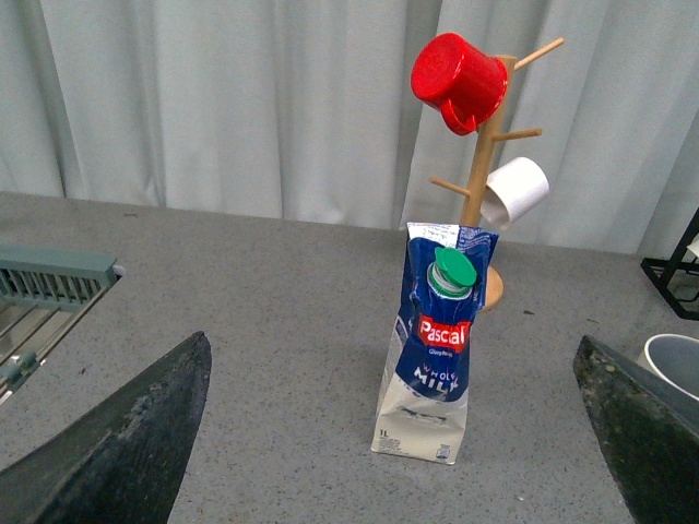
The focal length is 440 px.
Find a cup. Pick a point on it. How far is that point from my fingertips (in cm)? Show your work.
Where the fingertips would meet: pixel (393, 348), depth ≈ 10.2 cm
Cup: pixel (518, 185), depth ≈ 51.6 cm
Ahead = object depth − fingertip depth = 51.6 − 10.2 = 41.4 cm
Right of the fingertips ≈ 19.0 cm
Down from the fingertips ≈ -11.8 cm
Distance = √(ahead² + right² + down²) = √(41.4² + 19.0² + (-11.8)²) = 47.1 cm
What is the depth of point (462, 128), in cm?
42.1
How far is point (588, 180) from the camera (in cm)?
65.2
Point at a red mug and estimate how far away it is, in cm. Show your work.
Position in the image: (460, 81)
Edge pixels: (425, 47), (493, 112)
Apparent span = √((493 − 425)² + (112 − 47)²) = 94 px
Real span ≈ 9.2 cm
Distance = focal length × real span / apparent span = 440 × 9.2 / 94 = 43.1 cm
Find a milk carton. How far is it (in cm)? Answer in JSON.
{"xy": [423, 393], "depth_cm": 30.5}
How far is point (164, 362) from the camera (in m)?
0.09
